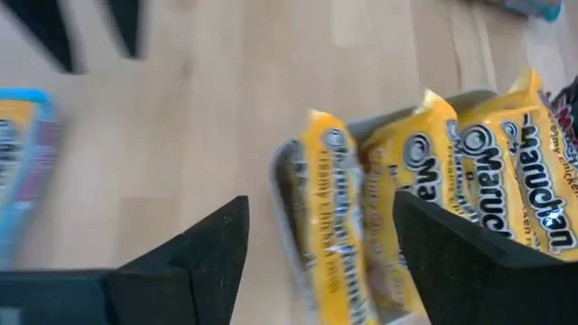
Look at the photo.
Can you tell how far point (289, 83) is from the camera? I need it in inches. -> 11.4 in.
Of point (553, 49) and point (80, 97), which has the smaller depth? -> Point (80, 97).
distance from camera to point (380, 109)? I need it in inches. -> 11.8 in.
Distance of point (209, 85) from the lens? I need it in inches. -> 10.9 in.
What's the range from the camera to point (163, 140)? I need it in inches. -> 10.2 in.
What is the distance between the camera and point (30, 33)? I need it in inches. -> 6.3 in.
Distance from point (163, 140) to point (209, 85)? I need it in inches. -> 2.6 in.
